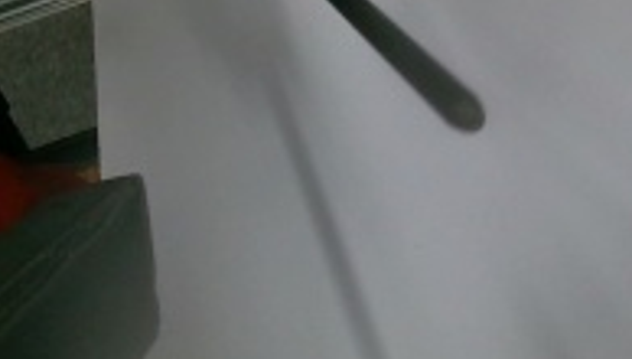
Less than 200 centimeters between the lens and point column 50, row 86? True or false? True.
So how far is point column 379, row 341 from point column 50, row 86 (centimeters)? Around 122.3 centimeters.
Looking at this photo, would you say point column 379, row 341 is nearer to the camera than point column 206, row 31? True or false? True.
Depth check: which is nearer the camera, point column 460, row 14 or point column 552, row 344? Point column 552, row 344.
